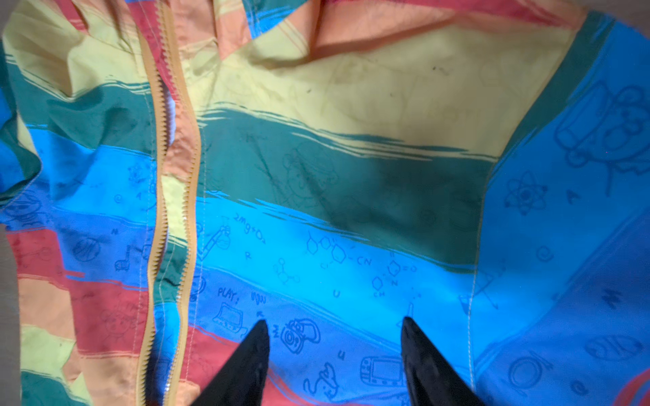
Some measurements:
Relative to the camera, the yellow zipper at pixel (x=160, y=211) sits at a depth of 0.186 metres.
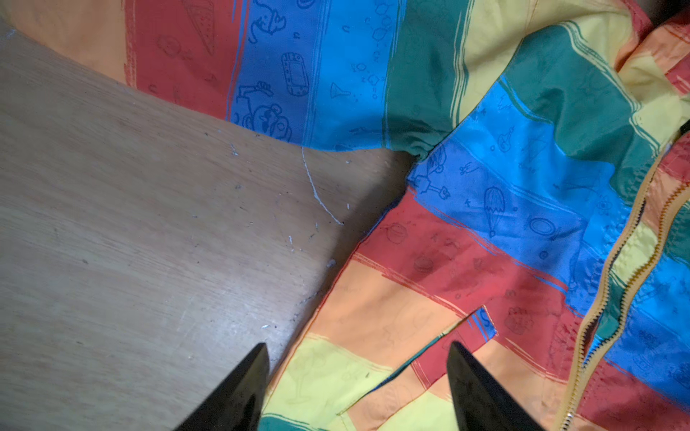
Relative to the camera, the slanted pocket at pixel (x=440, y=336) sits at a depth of 0.187 metres.
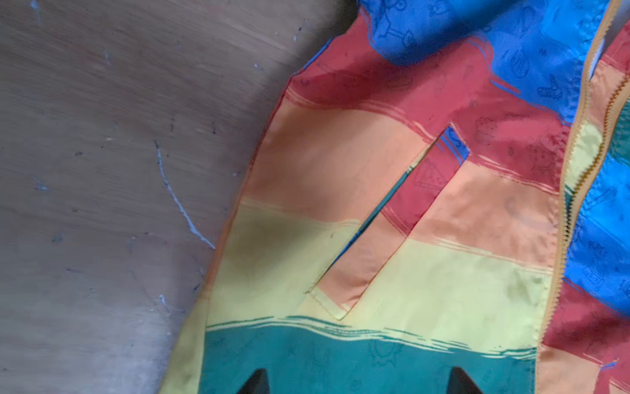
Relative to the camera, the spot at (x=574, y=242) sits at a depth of 0.207 metres.
